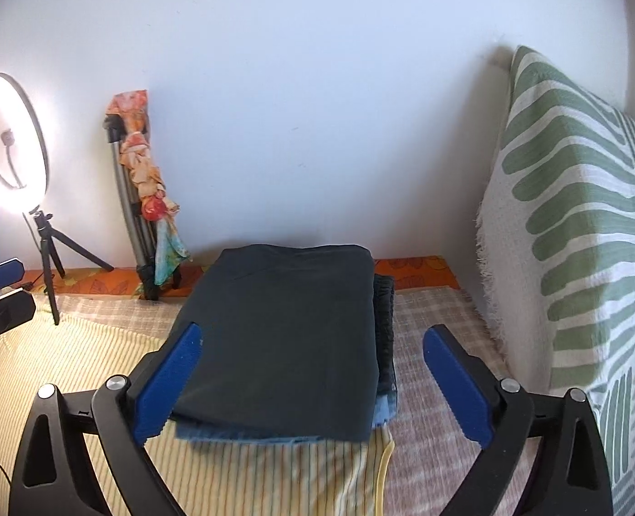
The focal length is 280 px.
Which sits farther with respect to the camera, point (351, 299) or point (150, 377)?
point (351, 299)

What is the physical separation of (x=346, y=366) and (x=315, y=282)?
0.120m

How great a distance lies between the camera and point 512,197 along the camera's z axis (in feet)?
1.065

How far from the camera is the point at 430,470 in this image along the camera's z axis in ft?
0.748

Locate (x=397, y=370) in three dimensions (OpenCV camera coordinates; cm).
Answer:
(10.6, 14.9, 34.0)

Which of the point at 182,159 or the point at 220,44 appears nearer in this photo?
the point at 220,44

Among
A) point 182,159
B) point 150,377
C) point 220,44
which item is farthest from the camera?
point 182,159

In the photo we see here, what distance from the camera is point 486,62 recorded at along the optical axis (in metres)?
0.300

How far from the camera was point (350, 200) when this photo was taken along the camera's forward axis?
1.439ft

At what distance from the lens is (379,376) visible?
23.8 cm

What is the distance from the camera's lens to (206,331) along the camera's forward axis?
29.1 cm

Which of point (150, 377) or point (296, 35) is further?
point (296, 35)

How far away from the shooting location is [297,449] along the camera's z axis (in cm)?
25.5

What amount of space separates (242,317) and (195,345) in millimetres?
210

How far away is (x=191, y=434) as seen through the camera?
23.7cm

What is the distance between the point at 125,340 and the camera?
353mm

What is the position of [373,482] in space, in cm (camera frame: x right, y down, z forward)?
(6.2, 23.8, 22.3)

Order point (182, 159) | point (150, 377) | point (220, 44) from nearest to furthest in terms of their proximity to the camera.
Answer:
point (150, 377)
point (220, 44)
point (182, 159)

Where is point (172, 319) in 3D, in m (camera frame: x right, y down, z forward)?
(-0.228, 0.098, 0.395)

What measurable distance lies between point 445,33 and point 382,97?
0.151 meters

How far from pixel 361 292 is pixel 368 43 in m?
0.324

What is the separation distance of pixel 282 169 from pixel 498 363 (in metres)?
0.431

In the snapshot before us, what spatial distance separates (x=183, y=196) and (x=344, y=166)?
0.838 feet
